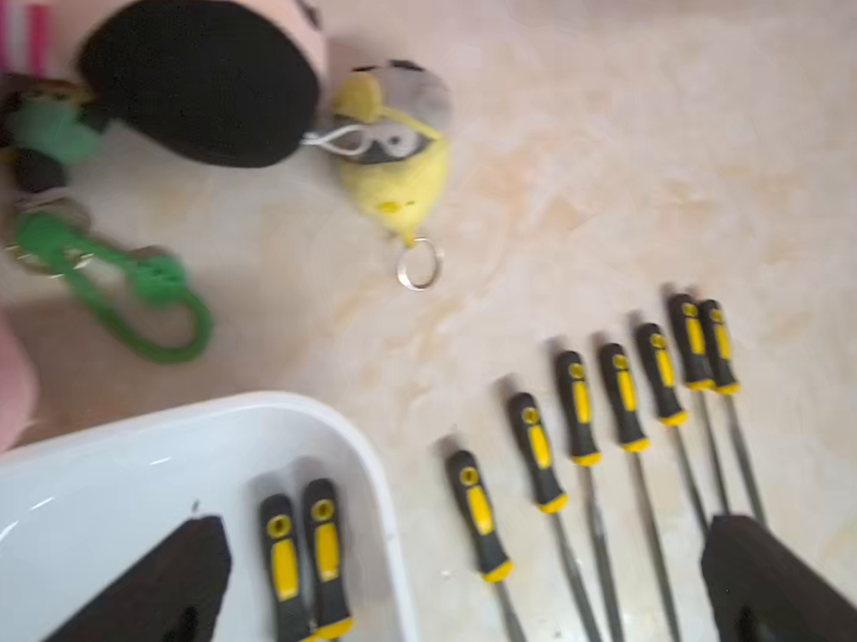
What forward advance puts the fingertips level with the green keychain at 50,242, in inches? 5 in from the fingertips.
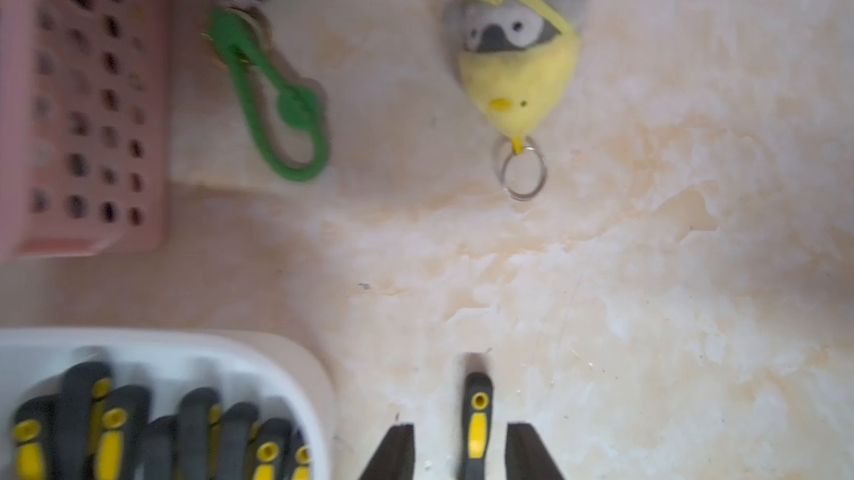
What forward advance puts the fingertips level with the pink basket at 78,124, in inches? 3 in from the fingertips.
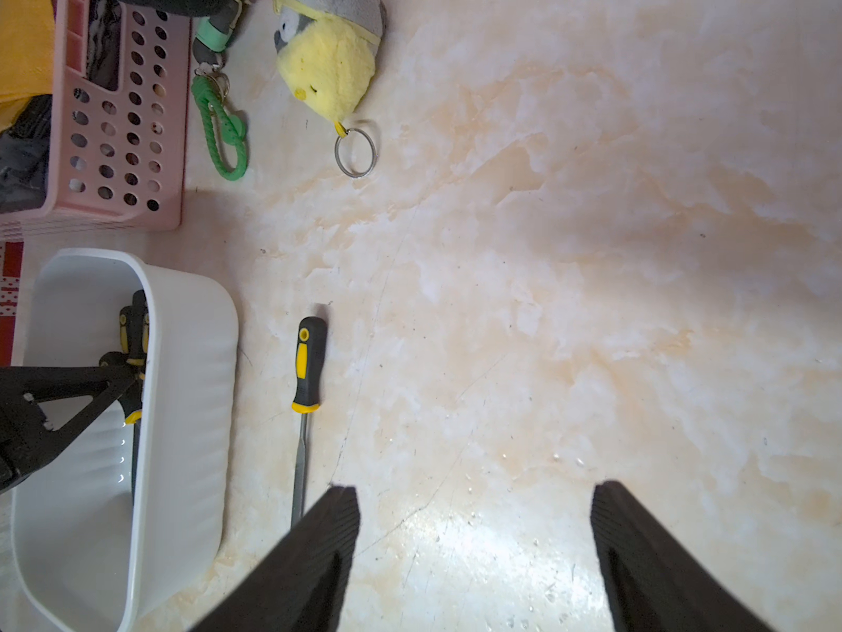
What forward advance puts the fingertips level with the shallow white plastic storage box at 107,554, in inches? 4 in from the fingertips.
